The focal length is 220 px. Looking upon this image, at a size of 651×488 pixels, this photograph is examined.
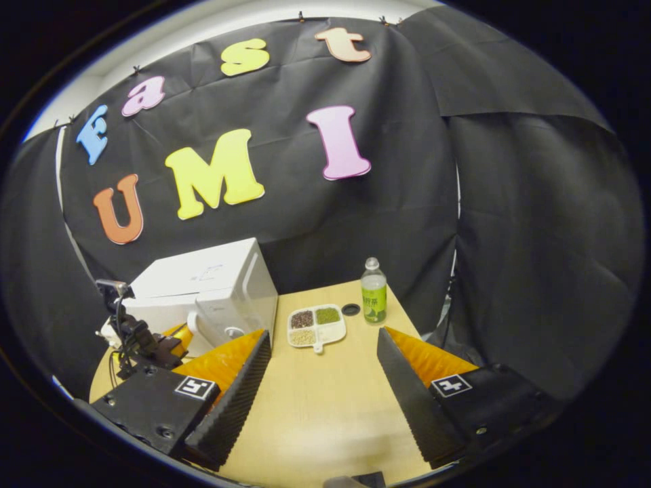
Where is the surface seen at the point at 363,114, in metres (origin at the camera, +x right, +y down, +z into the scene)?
(0.141, -0.535, 0.652)

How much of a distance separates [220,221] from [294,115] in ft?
1.735

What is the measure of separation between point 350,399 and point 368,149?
0.841 metres

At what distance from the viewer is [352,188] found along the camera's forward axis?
76.0 centimetres

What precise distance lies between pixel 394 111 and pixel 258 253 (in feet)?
2.519

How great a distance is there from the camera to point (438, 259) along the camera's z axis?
2.941 ft

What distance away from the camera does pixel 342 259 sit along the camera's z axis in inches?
33.69

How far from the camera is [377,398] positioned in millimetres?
325

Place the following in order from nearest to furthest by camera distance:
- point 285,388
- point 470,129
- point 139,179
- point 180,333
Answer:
point 180,333 < point 285,388 < point 470,129 < point 139,179

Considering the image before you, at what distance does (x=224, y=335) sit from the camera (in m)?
0.414

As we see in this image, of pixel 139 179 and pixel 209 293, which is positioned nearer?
pixel 209 293

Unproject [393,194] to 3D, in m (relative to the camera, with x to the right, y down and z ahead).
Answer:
(0.258, -0.214, 0.777)

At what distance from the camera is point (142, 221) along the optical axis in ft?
2.242

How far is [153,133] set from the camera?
1.758 ft

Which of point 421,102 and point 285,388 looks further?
point 421,102

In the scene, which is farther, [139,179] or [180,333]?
[139,179]

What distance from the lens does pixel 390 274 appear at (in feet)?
2.950

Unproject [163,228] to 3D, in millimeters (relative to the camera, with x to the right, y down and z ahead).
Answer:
(-664, -80, 715)

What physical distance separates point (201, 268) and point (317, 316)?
0.359 metres

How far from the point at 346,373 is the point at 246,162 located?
0.804 m

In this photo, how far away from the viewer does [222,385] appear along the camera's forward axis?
0.232 ft

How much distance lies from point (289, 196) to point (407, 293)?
72.0 centimetres

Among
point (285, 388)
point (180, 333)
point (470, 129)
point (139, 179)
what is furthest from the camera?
point (139, 179)
